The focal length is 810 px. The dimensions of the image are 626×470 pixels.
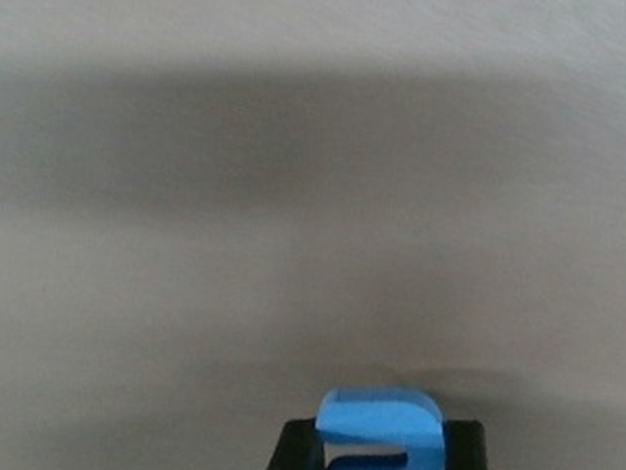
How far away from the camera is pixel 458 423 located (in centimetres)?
15.8

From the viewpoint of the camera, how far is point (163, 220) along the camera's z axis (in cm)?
16.6

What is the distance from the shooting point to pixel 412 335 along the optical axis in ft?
0.536

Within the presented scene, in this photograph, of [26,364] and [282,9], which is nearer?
[282,9]

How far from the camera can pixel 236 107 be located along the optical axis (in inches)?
6.29

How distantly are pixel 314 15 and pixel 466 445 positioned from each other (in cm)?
8.5

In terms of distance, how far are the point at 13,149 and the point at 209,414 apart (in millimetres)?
65

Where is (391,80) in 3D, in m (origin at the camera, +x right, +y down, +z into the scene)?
(0.015, -0.030, 0.154)

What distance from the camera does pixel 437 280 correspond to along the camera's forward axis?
0.526 feet

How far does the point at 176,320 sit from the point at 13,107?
0.052 m

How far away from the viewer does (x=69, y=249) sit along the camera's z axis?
0.170 meters

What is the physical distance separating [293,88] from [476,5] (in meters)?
0.039

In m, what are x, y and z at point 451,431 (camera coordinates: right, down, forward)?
(0.026, 0.037, 0.153)

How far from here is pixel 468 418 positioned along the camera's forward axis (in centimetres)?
16.5

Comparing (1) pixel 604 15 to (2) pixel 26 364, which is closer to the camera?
(1) pixel 604 15

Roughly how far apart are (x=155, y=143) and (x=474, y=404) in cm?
8.2

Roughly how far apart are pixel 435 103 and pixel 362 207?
2.5cm

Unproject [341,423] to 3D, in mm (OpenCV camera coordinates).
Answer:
(6, 33, 148)

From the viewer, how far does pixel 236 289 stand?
0.167 meters

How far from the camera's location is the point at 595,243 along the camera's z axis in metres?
0.154
